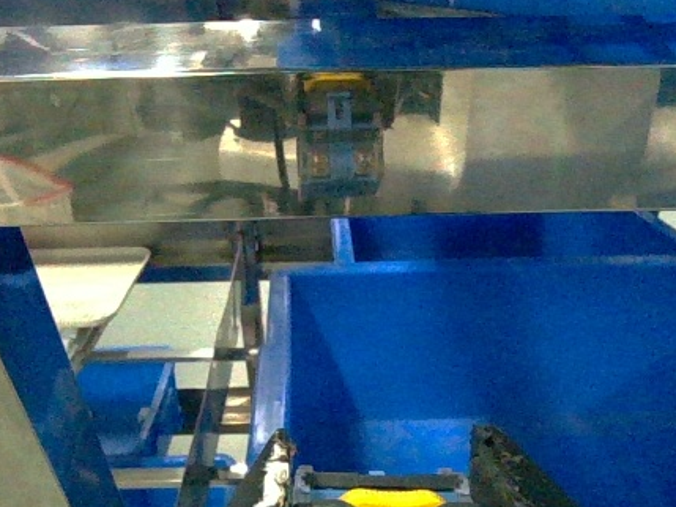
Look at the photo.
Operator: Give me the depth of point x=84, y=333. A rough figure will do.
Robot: The depth is 84 cm.
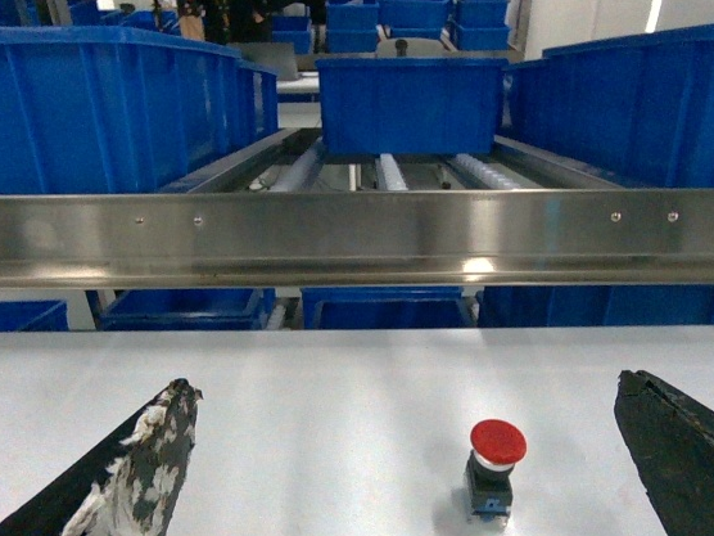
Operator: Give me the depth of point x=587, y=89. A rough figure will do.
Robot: The depth is 75 cm.
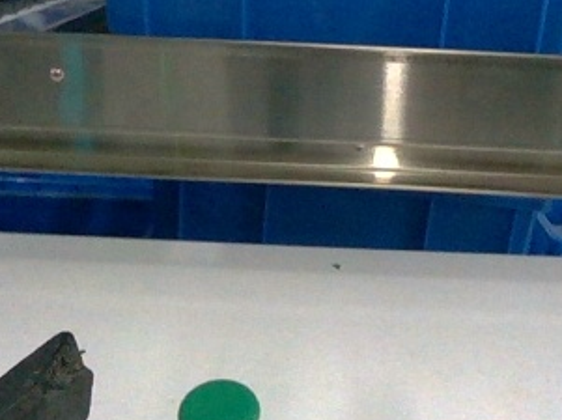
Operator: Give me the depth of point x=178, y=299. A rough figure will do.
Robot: The depth is 54 cm.
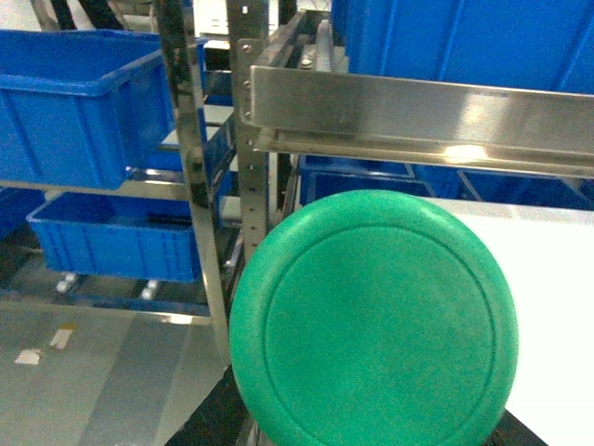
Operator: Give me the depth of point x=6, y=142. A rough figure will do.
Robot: The depth is 54 cm.
